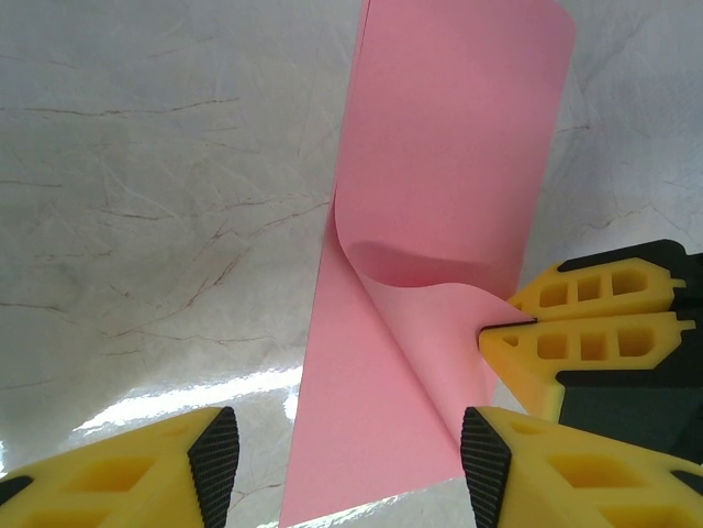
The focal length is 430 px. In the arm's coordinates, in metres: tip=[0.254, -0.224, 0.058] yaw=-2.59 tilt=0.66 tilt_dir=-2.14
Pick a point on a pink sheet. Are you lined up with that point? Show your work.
Pink sheet: pixel (457, 81)
Spot straight below the gripper: (267, 365)
Gap right in the image ≈ 0.072 m
Gap up in the image ≈ 0.086 m
Image right, in the arm's axes = (cos(yaw), sin(yaw)) = (cos(-2.59), sin(-2.59)) = (-0.852, -0.524)
Image up, in the arm's axes = (-sin(yaw), cos(yaw)) = (0.524, -0.852)
Move = gap right × image right + gap up × image up = 0.072 × (-0.852, -0.524) + 0.086 × (0.524, -0.852) = (-0.016, -0.111) m
New position = tip + move = (0.254, -0.224) + (-0.016, -0.111) = (0.238, -0.335) m
Distance to move = √((-0.016)² + (-0.111)²) = 0.112 m
Lined up (within 0.02 m)? 0.112 ≥ 0.02, so no
